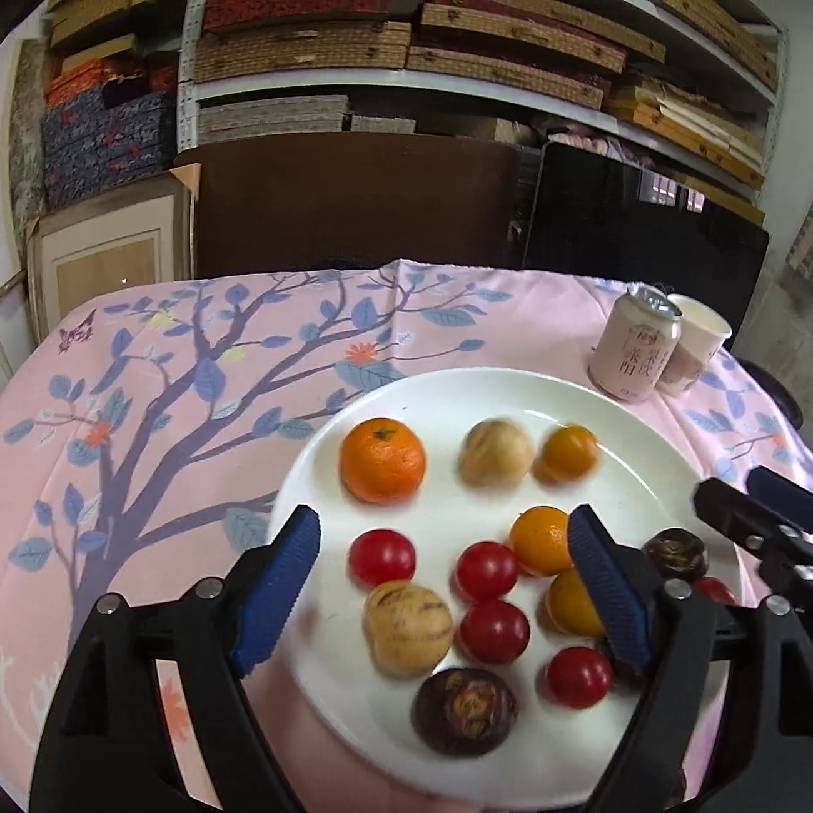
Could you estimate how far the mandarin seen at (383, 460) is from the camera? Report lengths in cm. 19
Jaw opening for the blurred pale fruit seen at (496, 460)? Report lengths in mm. 42
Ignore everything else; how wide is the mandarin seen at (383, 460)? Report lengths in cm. 5
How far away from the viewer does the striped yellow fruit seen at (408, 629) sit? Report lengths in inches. 5
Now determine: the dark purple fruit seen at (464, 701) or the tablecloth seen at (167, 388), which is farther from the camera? tablecloth
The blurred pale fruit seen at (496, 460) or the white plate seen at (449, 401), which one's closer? blurred pale fruit
